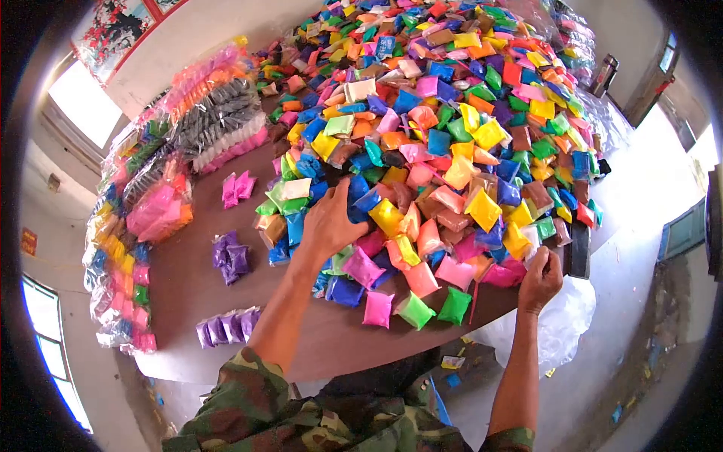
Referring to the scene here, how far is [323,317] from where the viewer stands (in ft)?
1.299

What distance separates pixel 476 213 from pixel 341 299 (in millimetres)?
281

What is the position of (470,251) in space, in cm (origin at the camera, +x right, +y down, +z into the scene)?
(17.2, 5.1, 37.9)

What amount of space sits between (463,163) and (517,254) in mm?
197

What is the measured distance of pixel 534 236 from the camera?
0.375m

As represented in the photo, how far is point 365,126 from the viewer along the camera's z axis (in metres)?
0.464

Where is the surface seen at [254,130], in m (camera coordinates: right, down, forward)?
(-0.316, -0.245, 0.526)

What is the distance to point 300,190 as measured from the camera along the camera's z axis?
0.453 m

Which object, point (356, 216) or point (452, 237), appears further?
point (356, 216)

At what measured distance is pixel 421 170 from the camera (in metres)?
0.441

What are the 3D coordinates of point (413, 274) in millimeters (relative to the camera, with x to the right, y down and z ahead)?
(72, 92, 401)

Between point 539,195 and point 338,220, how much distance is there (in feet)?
1.276

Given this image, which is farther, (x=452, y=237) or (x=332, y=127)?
(x=332, y=127)

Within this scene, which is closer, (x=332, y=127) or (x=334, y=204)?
(x=334, y=204)

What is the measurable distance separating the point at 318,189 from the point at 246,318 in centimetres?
31.5

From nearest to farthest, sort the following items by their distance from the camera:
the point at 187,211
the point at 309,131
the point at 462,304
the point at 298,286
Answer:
1. the point at 298,286
2. the point at 462,304
3. the point at 309,131
4. the point at 187,211

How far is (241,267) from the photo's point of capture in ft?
1.469

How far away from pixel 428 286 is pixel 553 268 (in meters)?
0.238

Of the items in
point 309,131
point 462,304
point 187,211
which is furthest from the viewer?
point 187,211

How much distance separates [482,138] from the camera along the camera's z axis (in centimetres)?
38.3

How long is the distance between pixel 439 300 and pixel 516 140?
0.357m

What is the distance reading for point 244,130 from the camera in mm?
523

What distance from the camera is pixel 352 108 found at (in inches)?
17.50
